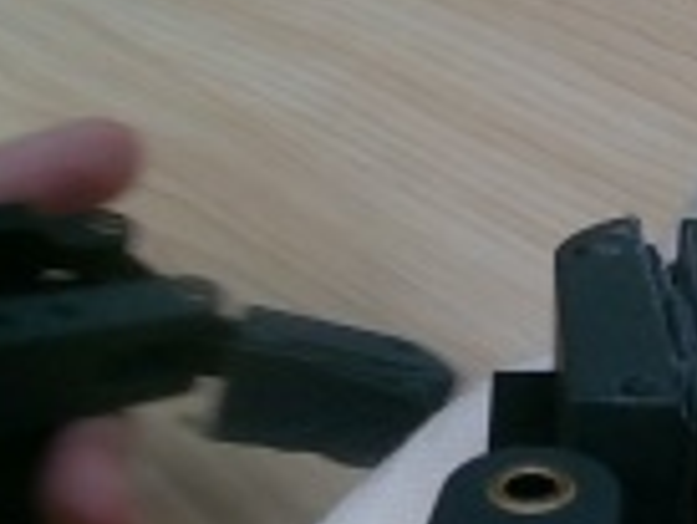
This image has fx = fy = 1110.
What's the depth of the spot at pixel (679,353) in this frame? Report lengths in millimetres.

Looks like 82 millimetres.

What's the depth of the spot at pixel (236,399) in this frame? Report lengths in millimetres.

Looks like 198 millimetres.

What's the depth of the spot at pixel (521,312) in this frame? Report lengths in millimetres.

Looks like 247 millimetres.

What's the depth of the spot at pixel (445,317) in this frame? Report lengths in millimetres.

Looks like 252 millimetres.

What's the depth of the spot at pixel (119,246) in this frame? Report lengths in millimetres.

Looks like 207 millimetres.

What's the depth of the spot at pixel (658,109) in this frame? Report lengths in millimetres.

Looks like 275 millimetres.

